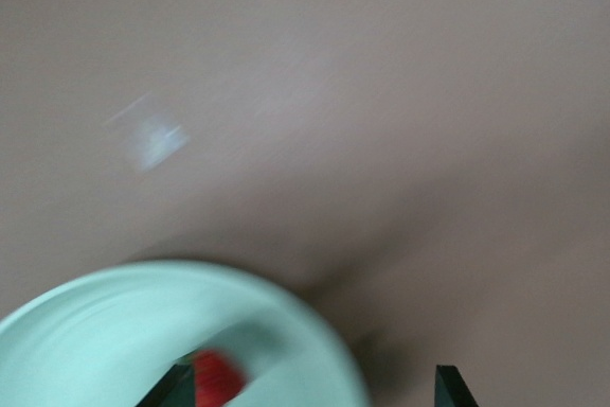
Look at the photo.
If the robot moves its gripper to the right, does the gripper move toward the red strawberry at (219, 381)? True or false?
false
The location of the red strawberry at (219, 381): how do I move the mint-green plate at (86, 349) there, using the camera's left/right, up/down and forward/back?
6.7 centimetres right / 1.3 centimetres down / 0.4 centimetres back
